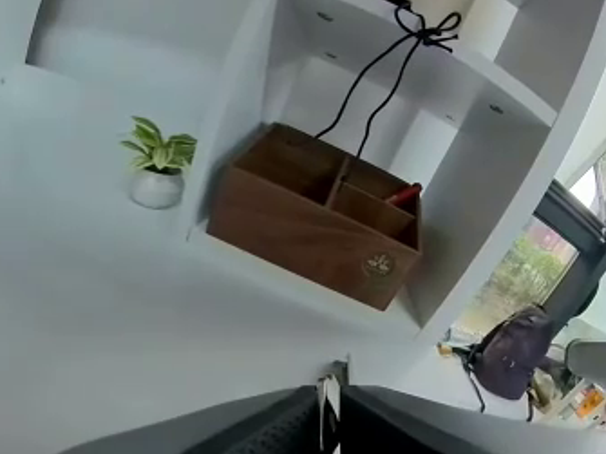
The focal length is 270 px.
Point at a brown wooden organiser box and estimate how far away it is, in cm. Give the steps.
Location: (293, 201)
Edge pixels: (224, 169), (419, 257)
Size in the image = √((419 - 224)² + (257 - 169)²) = 214 px
Physical size ≈ 18.8 cm
Depth = focal length × physical size / size in the image = 270 × 18.8 / 214 = 23.7 cm
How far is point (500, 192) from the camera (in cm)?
22.9
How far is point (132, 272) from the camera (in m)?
0.179
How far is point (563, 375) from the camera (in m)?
0.935
